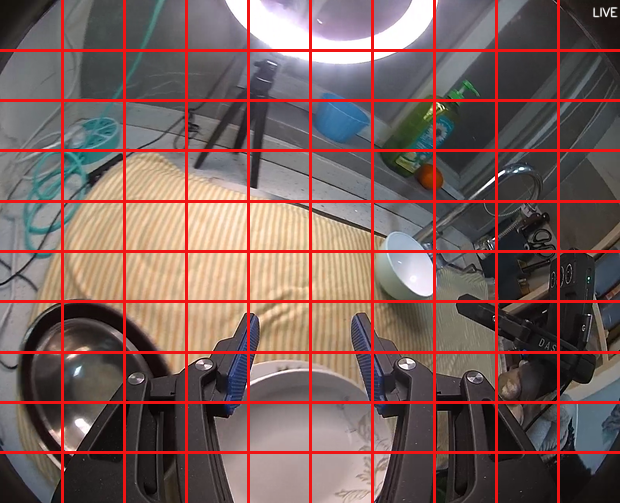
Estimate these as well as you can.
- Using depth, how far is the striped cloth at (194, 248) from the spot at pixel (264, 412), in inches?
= 7.3
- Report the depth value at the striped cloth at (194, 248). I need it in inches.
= 9.7
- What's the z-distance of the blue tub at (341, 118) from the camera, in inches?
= 15.0
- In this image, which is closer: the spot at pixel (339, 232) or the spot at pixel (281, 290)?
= spot at pixel (281, 290)
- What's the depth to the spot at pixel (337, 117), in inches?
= 15.0
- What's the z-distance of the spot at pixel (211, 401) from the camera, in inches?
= 2.4
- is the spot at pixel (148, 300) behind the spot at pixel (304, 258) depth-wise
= No.
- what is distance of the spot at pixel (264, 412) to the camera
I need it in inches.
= 6.9
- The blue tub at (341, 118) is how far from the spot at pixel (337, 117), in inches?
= 0.3
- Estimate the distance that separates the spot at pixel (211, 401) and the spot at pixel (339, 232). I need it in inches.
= 13.3
